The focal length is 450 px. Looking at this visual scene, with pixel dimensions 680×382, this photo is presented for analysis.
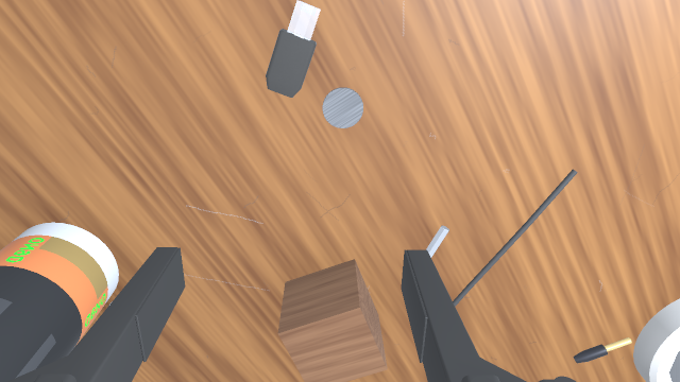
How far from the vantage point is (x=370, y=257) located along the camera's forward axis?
276mm

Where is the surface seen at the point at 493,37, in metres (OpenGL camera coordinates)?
(0.078, 0.078, -0.225)

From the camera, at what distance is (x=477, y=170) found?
0.254 m

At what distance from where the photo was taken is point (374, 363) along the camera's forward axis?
0.817 feet

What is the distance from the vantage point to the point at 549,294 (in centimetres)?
29.1

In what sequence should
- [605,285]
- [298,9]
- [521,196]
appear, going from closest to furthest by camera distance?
1. [298,9]
2. [521,196]
3. [605,285]

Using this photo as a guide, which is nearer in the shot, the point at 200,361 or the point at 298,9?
the point at 298,9

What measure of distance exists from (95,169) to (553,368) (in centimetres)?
32.8

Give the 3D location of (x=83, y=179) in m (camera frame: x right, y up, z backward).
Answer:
(-0.144, 0.006, -0.249)

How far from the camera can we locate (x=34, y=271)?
0.221 meters

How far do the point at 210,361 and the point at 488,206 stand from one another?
211mm

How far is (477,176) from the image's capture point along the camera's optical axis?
25.6 cm

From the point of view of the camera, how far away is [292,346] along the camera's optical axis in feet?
0.795

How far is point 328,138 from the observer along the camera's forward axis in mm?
244

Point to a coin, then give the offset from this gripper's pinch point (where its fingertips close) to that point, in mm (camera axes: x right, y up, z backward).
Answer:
[342,107], offset (15, 67, -103)

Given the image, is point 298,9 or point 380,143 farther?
point 380,143

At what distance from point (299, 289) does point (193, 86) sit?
0.130m

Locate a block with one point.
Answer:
(332, 326)

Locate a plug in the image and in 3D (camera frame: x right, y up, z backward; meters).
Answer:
(293, 52), at (-0.022, 0.067, -0.214)

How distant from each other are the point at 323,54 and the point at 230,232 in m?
0.117
